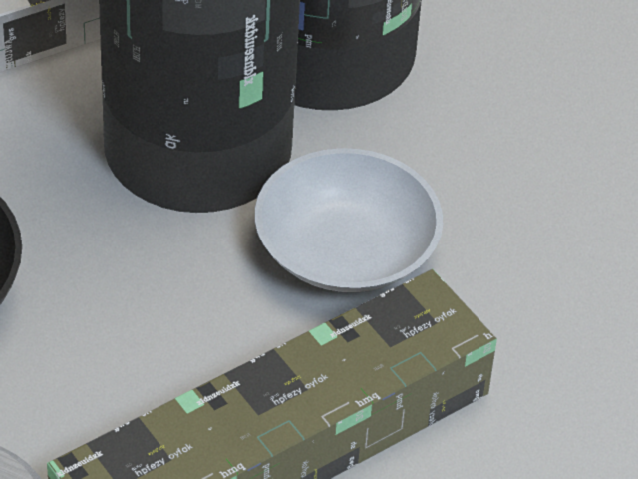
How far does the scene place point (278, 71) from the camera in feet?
3.52

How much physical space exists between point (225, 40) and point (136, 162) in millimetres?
93

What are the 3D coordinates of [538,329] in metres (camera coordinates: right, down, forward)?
(0.097, 0.040, 1.077)

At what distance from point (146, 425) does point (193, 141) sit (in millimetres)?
152

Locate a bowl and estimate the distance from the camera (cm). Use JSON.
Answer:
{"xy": [348, 220], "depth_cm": 110.9}

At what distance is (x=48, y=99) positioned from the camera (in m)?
1.16

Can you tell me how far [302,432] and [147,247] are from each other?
15.3cm

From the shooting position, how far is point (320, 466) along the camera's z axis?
3.298 feet

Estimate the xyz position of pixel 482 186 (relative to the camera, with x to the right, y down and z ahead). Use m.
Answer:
(0.076, -0.025, 1.133)

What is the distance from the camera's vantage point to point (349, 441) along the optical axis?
1.01 metres

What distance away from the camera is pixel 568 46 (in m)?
1.20

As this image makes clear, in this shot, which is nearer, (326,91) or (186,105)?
(186,105)

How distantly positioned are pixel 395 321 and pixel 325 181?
0.11 m

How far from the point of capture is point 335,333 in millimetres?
1020

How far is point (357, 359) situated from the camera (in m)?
1.01

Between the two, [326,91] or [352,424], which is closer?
[352,424]

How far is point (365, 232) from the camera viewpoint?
1.10 meters
